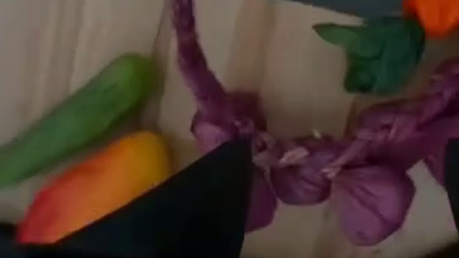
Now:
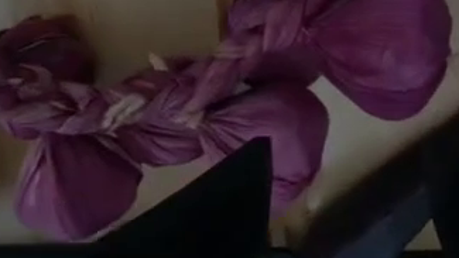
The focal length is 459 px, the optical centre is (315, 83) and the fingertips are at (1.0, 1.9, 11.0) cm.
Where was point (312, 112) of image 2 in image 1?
[409, 184]
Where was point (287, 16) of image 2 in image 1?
[407, 123]
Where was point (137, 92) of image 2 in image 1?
[304, 147]
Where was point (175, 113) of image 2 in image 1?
[325, 165]
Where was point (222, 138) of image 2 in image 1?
[351, 186]
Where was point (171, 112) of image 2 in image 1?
[324, 163]
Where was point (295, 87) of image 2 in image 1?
[398, 169]
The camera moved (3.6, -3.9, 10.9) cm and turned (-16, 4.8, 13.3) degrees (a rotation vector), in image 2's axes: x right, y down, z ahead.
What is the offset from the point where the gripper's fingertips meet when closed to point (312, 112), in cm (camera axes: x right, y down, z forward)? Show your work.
Same point in image 1: (409, 184)
Lens distortion: small
With the camera's turn undone = (409, 184) rotated by (16, -4.8, -13.3) degrees = (374, 36)
Parallax in y = 36 - 112 = -76 px
Pixels from centre = 36 - 83 = -47 px
Depth = (focal length * move down - pixels from centre * move ahead) / parallax = (459 * (-3.9) - (-47) * 10.9) / (-76) = (-1790.1 - (-512.3)) / (-76) = -1277.8 / (-76) = 16.8 cm
Right of the camera = (x - centre x) * depth / focal length = (312 - 315) * 16.8 / 459 = -0.1 cm
Down from the camera = (y - centre y) * depth / focal length = (112 - 83) * 16.8 / 459 = 1.1 cm
From the fingertips = (right, down, depth) - fingertips = (-0.1, 1.1, 16.8) - (1.0, 1.9, 11.0) = (-1.1, -0.8, 5.8) cm
Would the fingertips close on that exact spot? no
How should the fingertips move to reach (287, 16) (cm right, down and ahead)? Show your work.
Same point in image 1: (407, 123)
Lens distortion: small
With the camera's turn undone = (407, 123) rotated by (16, -4.8, -13.3) degrees = (361, -23)
Parallax in x = 361 - 287 = 74 px
Pixels from centre = 361 - 315 = 46 px
Depth = (focal length * move right - pixels from centre * move ahead) / parallax = (459 * 3.6 - 46 * 10.9) / 74 = (1652.4 - 501.4) / 74 = 1151 / 74 = 15.6 cm
Right of the camera = (x - centre x) * depth / focal length = (287 - 315) * 15.6 / 459 = -1.0 cm
Down from the camera = (y - centre y) * depth / focal length = (16 - 83) * 15.6 / 459 = -2.3 cm
From the fingertips = (right, down, depth) - fingertips = (-1.0, -2.3, 15.6) - (1.0, 1.9, 11.0) = (-2.0, -4.2, 4.6) cm
Would the fingertips close on that exact spot? no
